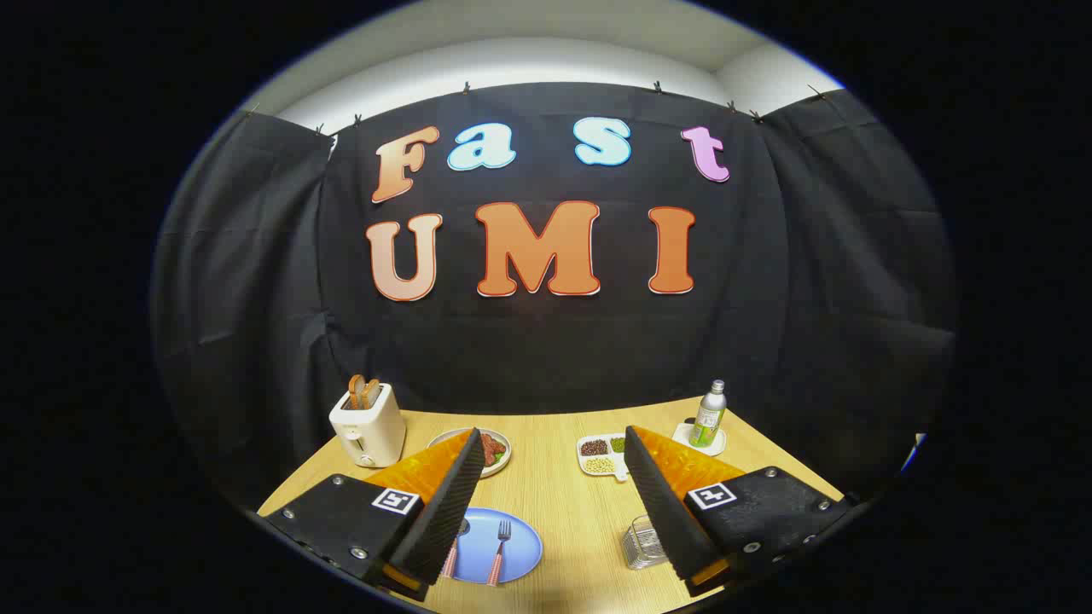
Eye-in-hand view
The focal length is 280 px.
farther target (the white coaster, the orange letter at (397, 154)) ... the orange letter
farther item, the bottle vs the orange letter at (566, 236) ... the orange letter
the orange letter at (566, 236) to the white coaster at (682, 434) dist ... 70.6 cm
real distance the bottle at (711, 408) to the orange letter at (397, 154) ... 130.9 cm
